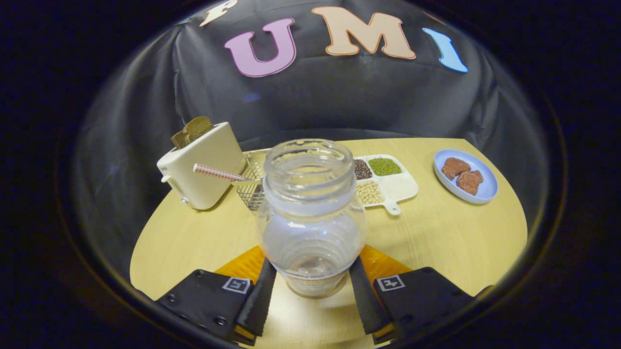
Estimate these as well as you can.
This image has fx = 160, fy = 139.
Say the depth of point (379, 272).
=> The camera's distance to point (379, 272) comes out to 7.9cm.
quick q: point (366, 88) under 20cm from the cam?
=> No.
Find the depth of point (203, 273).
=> From the viewpoint of this photo, point (203, 273) is 6.2cm away.
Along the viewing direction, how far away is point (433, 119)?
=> The camera is separated from point (433, 119) by 46.9cm.
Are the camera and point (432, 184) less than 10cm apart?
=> No.
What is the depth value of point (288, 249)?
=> Point (288, 249) lies at roughly 8.1cm from the camera.
